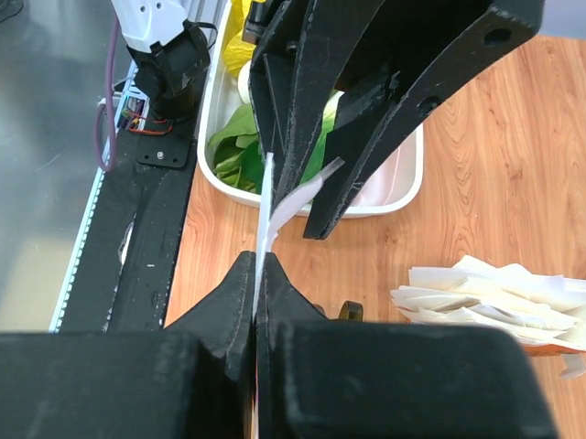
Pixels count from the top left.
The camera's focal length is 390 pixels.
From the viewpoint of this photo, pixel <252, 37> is 7.2 inches away.
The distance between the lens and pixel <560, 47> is 27.9 inches.
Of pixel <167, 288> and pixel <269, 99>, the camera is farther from pixel <167, 288>.
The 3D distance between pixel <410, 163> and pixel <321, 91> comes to 15.1 inches.
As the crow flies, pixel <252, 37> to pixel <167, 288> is 14.4 inches.
